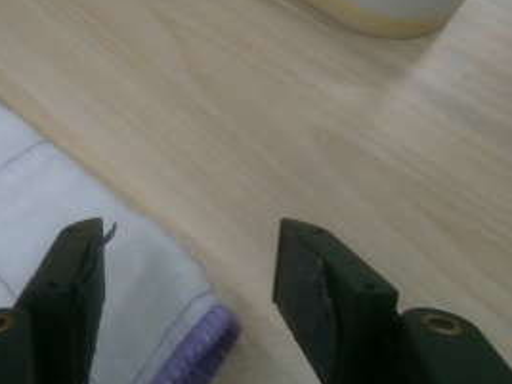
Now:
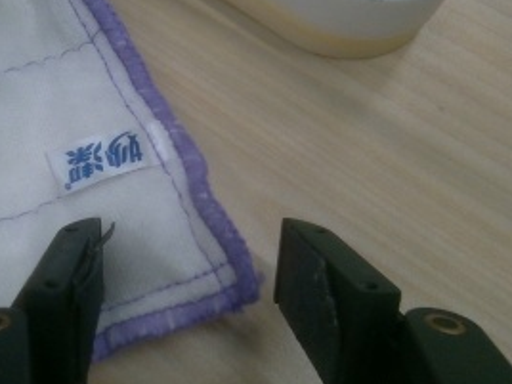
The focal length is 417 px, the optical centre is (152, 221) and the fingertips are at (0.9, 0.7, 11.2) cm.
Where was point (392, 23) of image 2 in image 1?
[427, 5]
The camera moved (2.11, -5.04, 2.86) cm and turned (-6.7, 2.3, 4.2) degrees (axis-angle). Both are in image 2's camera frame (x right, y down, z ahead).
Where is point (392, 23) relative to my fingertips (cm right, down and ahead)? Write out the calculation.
Same point in image 1: (427, 5)
Lens distortion: small
Corrected for the turn = (427, 5) rotated by (6.7, -2.3, -4.2) degrees = (404, -75)
Parallax in y = -75 − 23 = -98 px
Pixels from centre = -75 − 221 = -296 px
Depth = (focal length × move down − pixels from centre × move ahead) ÷ parallax = (417 × (-5.04) − (-296) × 2.86) ÷ (-98) = (-2101.68 − (-846.56)) ÷ (-98) = -1255.12 ÷ (-98) = 12.8 cm
Right of the camera = (x − centre x) × depth ÷ focal length = (392 − 152) × 12.8 ÷ 417 = 7.4 cm
Down from the camera = (y − centre y) × depth ÷ focal length = (23 − 221) × 12.8 ÷ 417 = -6.1 cm
From the fingertips = (right, down, depth) − fingertips = (7.4, -6.1, 12.8) − (0.9, 0.7, 11.2) = (6.5, -6.8, 1.6) cm
Between the fingers? no
